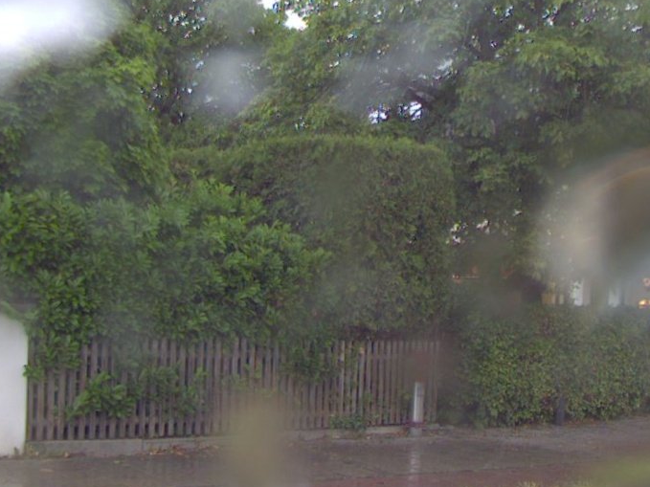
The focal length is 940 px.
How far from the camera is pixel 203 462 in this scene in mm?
9299

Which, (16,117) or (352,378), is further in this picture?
(352,378)

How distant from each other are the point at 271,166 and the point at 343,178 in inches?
41.9

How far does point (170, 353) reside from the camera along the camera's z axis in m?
9.38

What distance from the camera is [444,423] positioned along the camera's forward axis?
11829 mm

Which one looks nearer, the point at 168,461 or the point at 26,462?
the point at 26,462

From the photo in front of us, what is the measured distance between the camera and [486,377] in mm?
12188

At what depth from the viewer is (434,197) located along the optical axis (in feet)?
37.4

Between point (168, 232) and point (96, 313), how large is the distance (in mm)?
1141

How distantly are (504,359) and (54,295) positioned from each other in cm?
627

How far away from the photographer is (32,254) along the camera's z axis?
27.8 ft

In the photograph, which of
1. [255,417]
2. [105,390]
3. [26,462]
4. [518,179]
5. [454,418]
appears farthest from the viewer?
[518,179]

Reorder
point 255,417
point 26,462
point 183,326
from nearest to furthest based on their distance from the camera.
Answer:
point 26,462 → point 183,326 → point 255,417

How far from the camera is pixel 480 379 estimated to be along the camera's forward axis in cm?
1217

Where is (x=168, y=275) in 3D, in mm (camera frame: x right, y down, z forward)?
(-1557, 301, 9310)

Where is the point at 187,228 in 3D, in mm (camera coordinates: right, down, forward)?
(-1423, -146, 9652)

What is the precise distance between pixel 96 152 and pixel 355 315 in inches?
142

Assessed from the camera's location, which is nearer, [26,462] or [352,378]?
[26,462]

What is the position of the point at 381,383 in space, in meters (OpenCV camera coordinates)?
(0.67, 1.62, 11.32)

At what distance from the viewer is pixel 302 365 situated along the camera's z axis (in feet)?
34.4

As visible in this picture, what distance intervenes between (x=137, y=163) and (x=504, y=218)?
523cm

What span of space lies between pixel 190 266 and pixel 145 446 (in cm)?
177

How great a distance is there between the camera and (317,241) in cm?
1067
